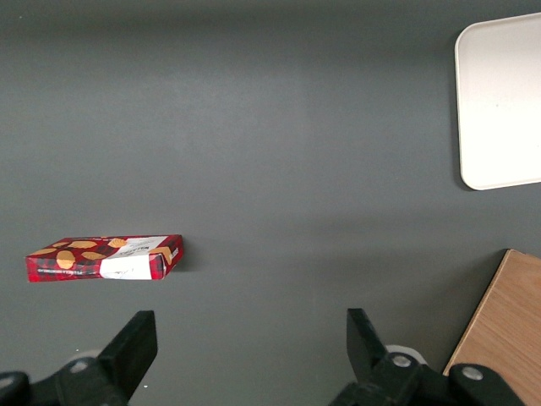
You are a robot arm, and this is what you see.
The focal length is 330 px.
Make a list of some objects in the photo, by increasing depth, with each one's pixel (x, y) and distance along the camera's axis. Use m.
- red plaid cookie box: [148, 257]; 0.463 m
- white tray: [498, 63]; 0.530 m

